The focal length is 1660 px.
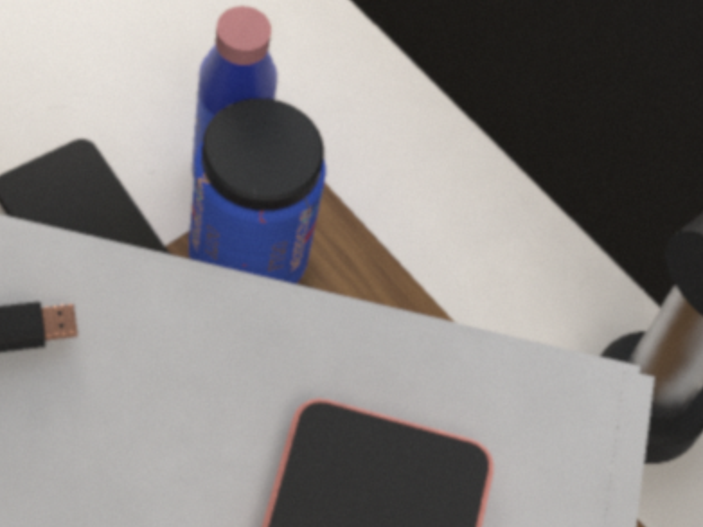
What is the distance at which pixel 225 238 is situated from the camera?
0.922m

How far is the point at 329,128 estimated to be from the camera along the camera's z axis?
3.458ft

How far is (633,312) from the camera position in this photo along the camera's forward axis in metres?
1.016

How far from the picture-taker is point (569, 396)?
0.634 m

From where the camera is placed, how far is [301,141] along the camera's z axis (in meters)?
0.905

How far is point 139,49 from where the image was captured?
1065mm

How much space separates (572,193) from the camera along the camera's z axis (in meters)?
1.408

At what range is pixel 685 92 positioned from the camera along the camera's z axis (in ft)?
4.003
